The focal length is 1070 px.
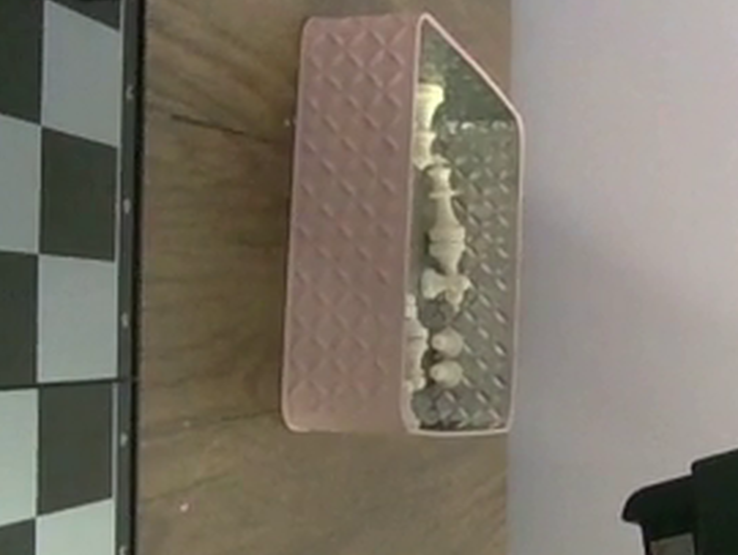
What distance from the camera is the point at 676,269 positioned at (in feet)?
2.471

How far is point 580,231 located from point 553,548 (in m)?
0.238

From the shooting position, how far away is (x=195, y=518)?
373 millimetres

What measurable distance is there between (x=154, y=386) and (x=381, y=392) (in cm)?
9.5

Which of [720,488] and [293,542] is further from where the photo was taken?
[293,542]

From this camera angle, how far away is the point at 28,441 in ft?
0.890

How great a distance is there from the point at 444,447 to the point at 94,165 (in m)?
0.367

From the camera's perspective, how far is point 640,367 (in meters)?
0.762

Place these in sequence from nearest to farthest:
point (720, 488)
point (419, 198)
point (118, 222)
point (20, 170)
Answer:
point (720, 488)
point (20, 170)
point (118, 222)
point (419, 198)

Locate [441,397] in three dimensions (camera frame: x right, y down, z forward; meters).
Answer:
(0.040, 0.065, 0.575)

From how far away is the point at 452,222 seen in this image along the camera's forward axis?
57.2 centimetres

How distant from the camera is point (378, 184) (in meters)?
0.425

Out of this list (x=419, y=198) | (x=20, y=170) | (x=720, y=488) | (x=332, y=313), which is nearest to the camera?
(x=720, y=488)

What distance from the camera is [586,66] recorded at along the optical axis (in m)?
0.781

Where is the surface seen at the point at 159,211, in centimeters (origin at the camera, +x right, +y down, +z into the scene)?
(-6.5, -2.0, 35.6)

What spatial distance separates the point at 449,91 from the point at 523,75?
0.887 ft

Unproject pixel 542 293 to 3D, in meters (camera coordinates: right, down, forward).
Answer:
(0.130, 0.012, 0.789)

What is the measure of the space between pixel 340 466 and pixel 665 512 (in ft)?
1.010

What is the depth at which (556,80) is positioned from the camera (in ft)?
2.586

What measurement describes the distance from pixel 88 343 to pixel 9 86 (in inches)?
2.69

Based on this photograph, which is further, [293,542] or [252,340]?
[293,542]

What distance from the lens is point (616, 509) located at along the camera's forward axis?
769mm
